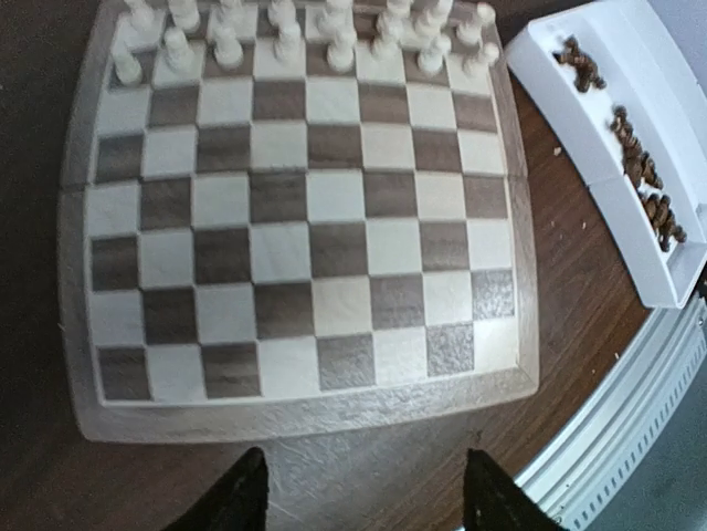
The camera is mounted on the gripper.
Prompt: How far is the pawn at (339,52) beyond where the jaws currently end, along the gripper axis?
A. 0.082 m
B. 0.173 m
Response: B. 0.173 m

Prompt: teleop check: sideways distance from claw to the pawn at (339,52)?
Response: 0.017 m left.

